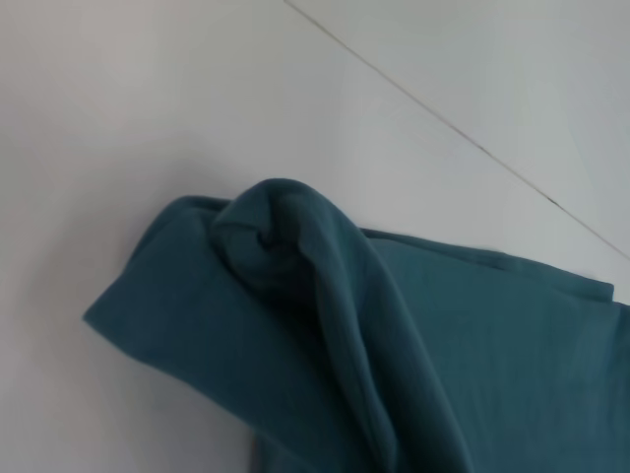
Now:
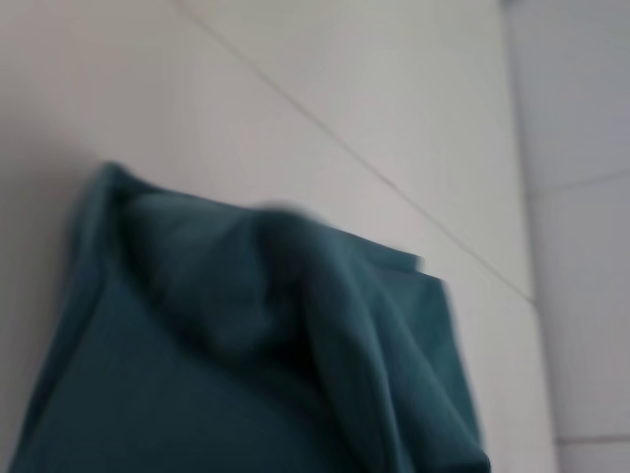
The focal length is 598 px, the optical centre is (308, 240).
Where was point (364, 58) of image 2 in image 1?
[526, 74]
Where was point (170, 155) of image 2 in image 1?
[348, 192]
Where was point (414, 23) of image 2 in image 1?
[576, 30]
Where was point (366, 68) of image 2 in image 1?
[528, 84]
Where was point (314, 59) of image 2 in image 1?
[476, 82]
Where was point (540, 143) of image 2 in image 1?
out of view
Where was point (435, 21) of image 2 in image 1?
[598, 25]
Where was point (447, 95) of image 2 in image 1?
[614, 102]
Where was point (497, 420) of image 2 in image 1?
out of view
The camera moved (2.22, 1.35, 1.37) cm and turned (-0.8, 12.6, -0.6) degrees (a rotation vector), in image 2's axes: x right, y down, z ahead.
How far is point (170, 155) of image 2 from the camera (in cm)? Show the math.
In image 1: (348, 192)
Lens distortion: small
Corrected for the turn = (348, 192) rotated by (0.8, -12.6, 0.6) degrees = (216, 183)
Disparity in x = 216 - 170 = 46 px
Pixels from centre = 216 - 308 = -92 px
Depth = (focal length * move right - pixels from centre * move ahead) / disparity = (598 * 2.22 - (-92) * 1.37) / 46 = (1327.56 - (-126.04)) / 46 = 1453.6 / 46 = 31.6 cm
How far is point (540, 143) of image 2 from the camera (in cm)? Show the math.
In image 1: out of view, so can't triangulate
Depth ≈ 100.6 cm
